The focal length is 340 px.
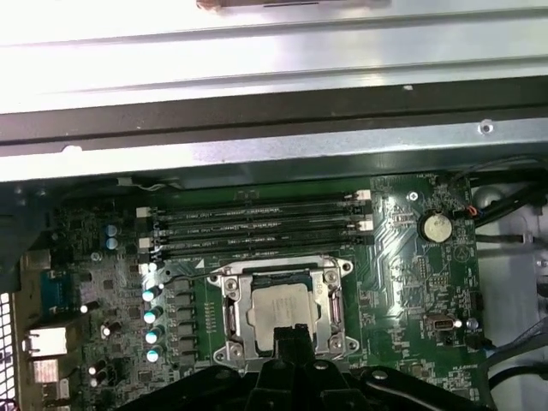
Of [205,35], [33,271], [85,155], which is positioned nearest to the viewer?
[85,155]

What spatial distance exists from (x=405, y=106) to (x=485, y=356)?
22.9cm

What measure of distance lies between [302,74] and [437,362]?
0.782 ft

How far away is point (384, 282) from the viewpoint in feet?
0.793

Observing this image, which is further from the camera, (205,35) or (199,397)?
(205,35)

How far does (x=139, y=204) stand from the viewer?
24.0cm

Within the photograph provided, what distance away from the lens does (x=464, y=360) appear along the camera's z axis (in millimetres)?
241

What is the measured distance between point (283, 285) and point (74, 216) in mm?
155

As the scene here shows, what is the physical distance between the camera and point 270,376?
103mm

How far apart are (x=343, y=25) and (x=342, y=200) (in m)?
0.145

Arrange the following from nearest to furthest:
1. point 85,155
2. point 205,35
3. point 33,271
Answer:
point 85,155
point 33,271
point 205,35

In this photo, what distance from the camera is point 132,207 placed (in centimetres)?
24.0

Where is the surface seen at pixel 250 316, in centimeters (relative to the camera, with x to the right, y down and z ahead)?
(-1.5, 7.3, 23.2)

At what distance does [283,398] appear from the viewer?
0.292ft

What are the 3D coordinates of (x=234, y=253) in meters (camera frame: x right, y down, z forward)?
(-0.027, 0.031, 0.239)

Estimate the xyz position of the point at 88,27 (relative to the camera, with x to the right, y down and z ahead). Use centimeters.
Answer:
(-14.4, -14.3, 26.4)

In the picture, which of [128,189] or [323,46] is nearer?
[128,189]

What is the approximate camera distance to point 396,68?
271mm

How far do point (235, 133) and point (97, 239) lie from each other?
0.624 ft

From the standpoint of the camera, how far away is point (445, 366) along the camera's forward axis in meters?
0.241

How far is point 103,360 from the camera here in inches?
9.24

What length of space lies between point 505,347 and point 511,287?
0.067 metres

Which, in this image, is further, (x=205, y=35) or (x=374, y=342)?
(x=205, y=35)
